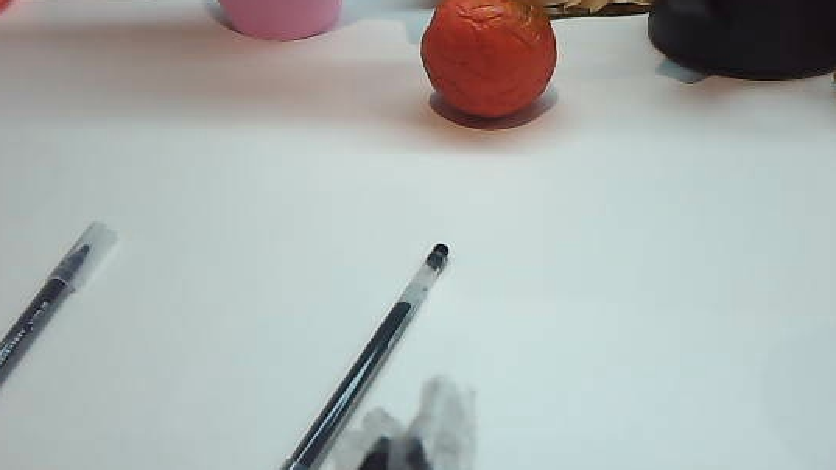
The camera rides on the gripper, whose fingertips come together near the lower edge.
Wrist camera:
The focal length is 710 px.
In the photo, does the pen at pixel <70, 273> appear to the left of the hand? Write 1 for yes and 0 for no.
1

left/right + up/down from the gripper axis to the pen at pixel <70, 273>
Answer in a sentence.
To line the gripper up with the pen at pixel <70, 273> in its own frame, it should move 17 cm to the left and 12 cm down.

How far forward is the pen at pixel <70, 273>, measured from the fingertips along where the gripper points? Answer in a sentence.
The approach-axis offset between the TCP and the pen at pixel <70, 273> is 18 cm.

